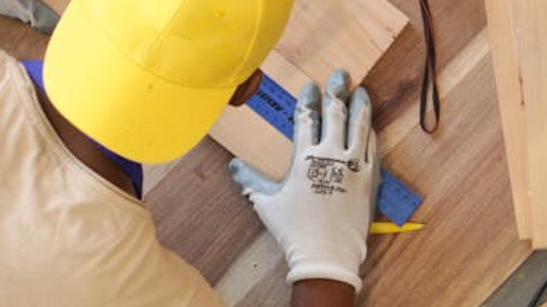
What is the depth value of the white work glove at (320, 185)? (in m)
Close to 1.34 metres.
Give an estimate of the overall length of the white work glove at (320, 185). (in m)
About 0.21 metres, I think.
